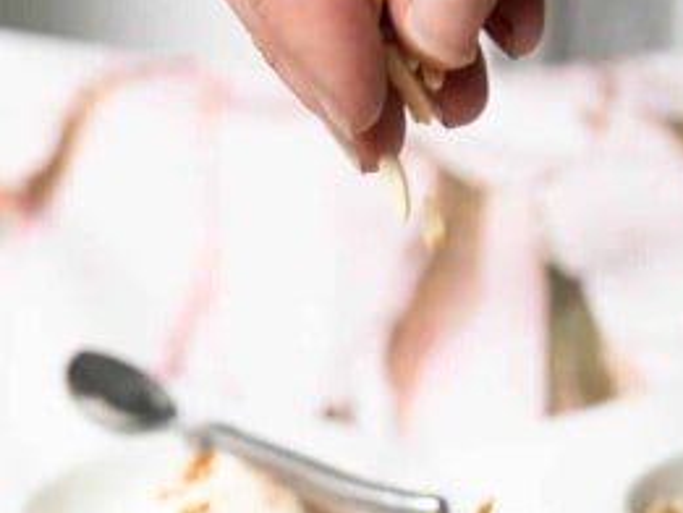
| depth to the spoon handle seen at (325, 480) (cm) | 89.7 |
| estimated depth of the slivered almond seen at (409, 85) (cm) | 70.7 |
| camera-nearest of the surface at (344, 372) and the metal spoon seen at (304, 475) | metal spoon seen at (304, 475) |
| range to the surface at (477, 459) (cm) | 99.3 |
